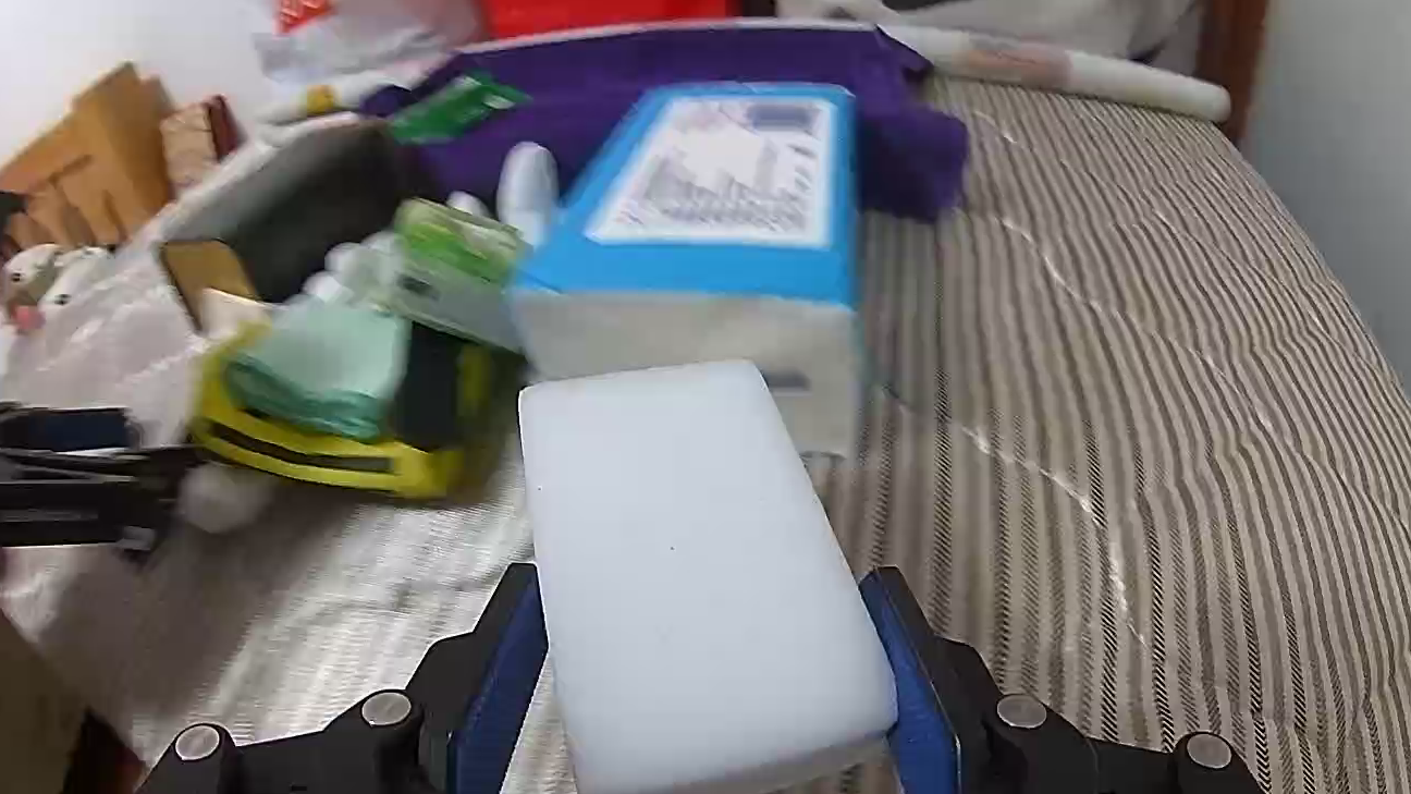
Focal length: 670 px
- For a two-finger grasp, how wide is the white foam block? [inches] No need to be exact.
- 2 in
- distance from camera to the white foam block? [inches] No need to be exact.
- 4 in
